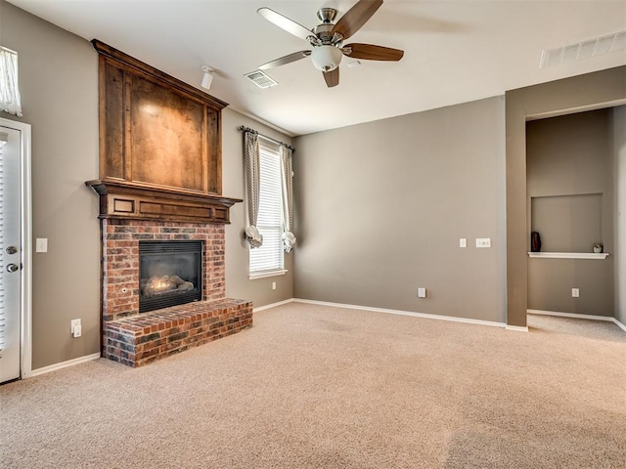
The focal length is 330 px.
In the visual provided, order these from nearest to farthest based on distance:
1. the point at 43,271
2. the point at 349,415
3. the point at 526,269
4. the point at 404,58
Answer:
the point at 349,415 < the point at 43,271 < the point at 404,58 < the point at 526,269

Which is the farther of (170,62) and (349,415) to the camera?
(170,62)

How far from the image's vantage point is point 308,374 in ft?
9.09

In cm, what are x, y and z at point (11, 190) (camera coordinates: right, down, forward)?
(-240, -35, 262)

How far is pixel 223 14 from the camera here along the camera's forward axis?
274 centimetres

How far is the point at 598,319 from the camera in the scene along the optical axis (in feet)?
15.3

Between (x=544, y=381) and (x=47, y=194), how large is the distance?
174 inches

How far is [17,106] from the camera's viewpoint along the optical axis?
263cm

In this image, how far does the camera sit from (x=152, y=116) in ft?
12.1

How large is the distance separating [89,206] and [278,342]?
2323 millimetres

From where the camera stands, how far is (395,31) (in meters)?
2.98

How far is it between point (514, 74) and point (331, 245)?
11.3 feet

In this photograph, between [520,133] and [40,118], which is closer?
[40,118]

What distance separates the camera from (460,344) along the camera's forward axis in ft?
11.7

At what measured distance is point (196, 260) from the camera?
4.29 metres

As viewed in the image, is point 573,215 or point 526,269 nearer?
point 526,269

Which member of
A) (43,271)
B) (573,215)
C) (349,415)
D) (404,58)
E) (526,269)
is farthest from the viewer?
(573,215)

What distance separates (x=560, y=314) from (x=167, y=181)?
578 cm

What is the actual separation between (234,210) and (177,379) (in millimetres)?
2671

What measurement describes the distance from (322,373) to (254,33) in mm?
3071

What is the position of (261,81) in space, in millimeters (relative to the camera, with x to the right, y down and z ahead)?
(-604, -1800, 3887)

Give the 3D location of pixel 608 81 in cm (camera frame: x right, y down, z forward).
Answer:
(333, -172, 372)

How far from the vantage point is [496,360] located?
3.11m
